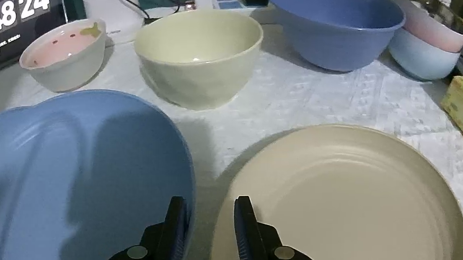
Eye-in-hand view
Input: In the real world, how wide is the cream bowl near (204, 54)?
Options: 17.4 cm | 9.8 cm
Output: 9.8 cm
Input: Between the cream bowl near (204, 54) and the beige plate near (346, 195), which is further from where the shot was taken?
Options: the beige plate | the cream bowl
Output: the cream bowl
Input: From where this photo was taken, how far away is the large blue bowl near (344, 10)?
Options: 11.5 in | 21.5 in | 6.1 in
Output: 11.5 in
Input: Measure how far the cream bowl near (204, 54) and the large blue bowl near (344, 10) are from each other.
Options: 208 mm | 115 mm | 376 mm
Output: 208 mm
